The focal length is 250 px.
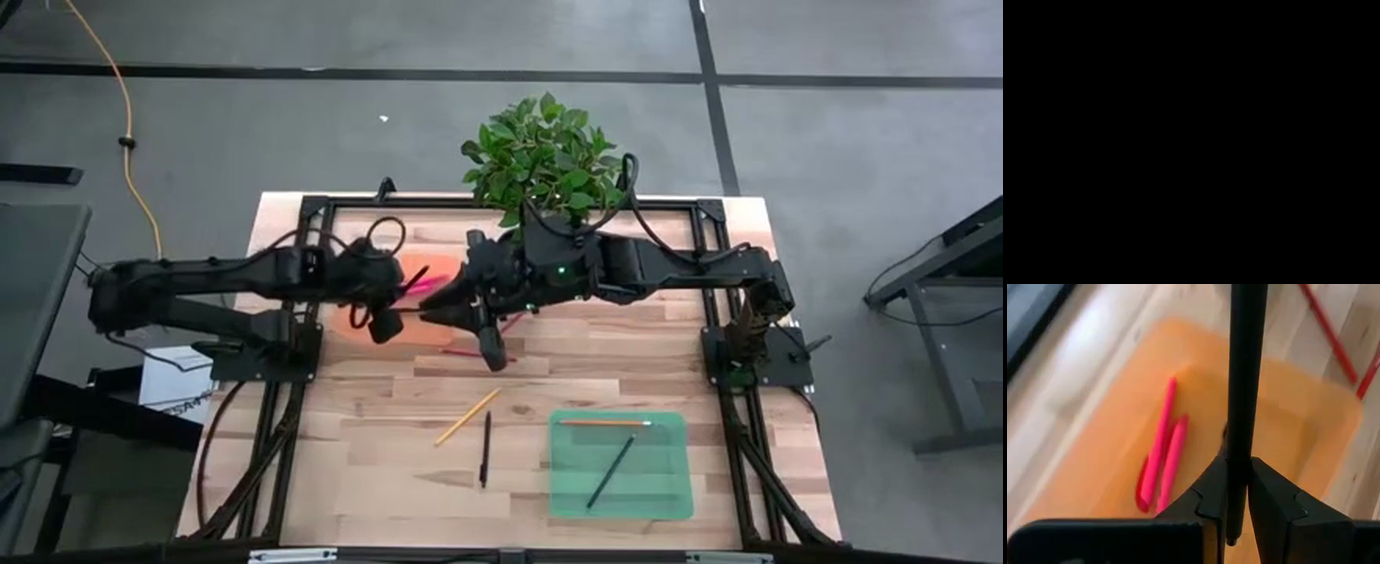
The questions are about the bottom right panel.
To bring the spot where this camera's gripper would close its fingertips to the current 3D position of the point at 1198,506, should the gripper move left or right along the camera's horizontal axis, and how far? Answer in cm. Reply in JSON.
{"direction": "left", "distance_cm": 2.0}

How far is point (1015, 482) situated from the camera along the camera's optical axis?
0.908 feet

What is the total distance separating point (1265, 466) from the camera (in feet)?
0.301

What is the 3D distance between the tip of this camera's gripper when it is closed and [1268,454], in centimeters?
14.5

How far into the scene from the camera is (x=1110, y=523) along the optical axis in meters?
0.036

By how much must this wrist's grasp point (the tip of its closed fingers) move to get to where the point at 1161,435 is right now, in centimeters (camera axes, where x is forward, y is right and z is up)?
(14.7, -5.2, 0.9)

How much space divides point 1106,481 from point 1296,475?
189 mm

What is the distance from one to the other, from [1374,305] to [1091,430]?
1.115ft

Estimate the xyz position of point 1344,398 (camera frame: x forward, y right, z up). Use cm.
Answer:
(24.2, 15.4, 2.7)

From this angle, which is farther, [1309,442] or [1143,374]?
[1143,374]

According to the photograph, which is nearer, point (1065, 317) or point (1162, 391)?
point (1162, 391)

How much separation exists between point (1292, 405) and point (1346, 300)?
0.467 feet

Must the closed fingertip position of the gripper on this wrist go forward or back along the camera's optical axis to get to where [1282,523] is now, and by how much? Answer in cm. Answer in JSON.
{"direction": "back", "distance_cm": 4.4}

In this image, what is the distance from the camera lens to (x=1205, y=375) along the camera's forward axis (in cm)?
27.3

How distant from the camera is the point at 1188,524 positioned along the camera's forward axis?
0.114 feet

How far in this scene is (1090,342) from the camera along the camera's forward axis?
307 millimetres

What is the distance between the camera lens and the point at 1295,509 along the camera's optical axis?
0.061 meters

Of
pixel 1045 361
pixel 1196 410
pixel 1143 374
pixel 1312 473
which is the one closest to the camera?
pixel 1312 473

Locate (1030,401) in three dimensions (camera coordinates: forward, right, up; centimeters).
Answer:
(29.9, -18.1, 2.6)

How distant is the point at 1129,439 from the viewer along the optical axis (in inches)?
10.60

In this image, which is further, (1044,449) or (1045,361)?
(1045,361)

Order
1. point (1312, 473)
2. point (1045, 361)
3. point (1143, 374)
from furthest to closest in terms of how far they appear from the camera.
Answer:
point (1045, 361), point (1143, 374), point (1312, 473)

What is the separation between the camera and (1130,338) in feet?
0.983

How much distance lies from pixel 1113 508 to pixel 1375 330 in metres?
0.332

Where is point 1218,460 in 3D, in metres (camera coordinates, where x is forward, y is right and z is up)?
(0.099, 0.010, -0.015)

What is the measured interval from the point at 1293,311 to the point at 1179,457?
0.206 metres

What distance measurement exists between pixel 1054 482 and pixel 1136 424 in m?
0.101
